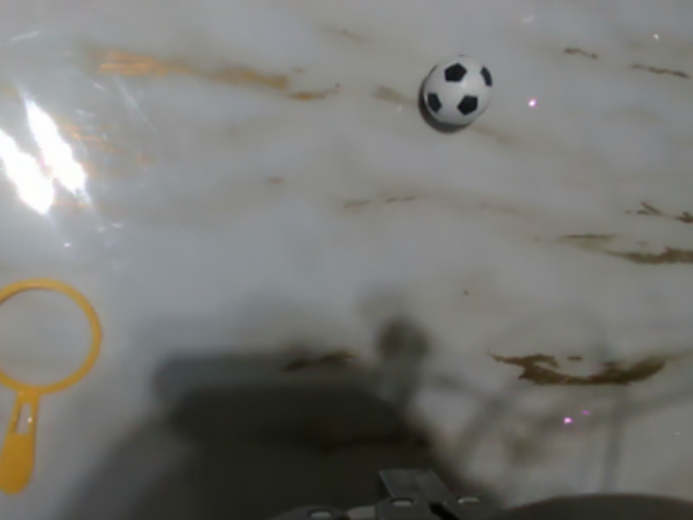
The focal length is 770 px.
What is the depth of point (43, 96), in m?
0.387
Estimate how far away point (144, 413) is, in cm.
40.9
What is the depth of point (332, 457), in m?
0.432
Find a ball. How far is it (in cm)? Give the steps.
Position in the image: (456, 91)
Opposite edges: (431, 72), (483, 111)
Apparent size = √((483 - 431)² + (111 - 72)²) = 65 px
Physical size ≈ 3.4 cm
Depth = focal length · physical size / apparent size = 770 · 3.4 / 65 = 40.3 cm
